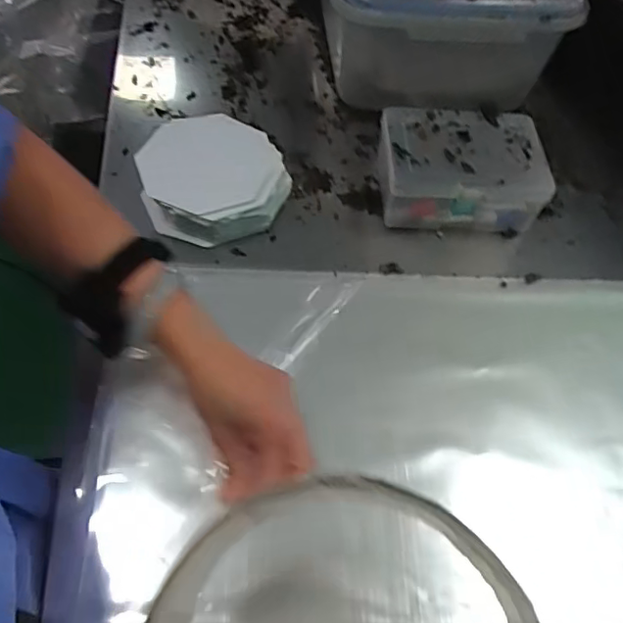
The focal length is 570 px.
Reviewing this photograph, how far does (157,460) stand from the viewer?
0.483 metres

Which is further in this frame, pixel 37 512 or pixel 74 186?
pixel 37 512

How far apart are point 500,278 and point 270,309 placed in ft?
0.829

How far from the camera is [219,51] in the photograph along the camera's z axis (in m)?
0.819

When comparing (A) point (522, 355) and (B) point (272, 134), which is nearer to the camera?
(A) point (522, 355)

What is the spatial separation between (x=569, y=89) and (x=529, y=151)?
11.27 inches

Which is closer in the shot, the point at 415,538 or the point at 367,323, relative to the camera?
the point at 415,538

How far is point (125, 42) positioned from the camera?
32.09 inches

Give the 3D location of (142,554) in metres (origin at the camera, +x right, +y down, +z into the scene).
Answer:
(-0.138, 0.199, 0.465)

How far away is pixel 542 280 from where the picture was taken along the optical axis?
62.2cm

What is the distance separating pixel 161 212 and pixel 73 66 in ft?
2.848

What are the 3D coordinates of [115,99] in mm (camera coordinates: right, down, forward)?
(-254, -274, 733)

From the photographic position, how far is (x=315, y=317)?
57.7cm

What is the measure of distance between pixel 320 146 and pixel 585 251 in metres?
0.345

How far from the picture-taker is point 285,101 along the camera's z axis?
734 millimetres

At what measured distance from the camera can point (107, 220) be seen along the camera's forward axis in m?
0.435

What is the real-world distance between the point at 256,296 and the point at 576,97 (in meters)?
0.594

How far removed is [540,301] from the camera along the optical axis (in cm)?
60.0

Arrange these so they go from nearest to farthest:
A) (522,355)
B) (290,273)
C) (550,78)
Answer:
(522,355) < (290,273) < (550,78)

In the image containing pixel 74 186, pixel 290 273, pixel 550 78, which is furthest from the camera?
pixel 550 78

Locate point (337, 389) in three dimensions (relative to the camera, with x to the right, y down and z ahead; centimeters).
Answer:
(2.5, 7.5, 54.4)

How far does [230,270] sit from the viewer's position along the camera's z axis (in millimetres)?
603

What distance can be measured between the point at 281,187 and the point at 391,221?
132 mm
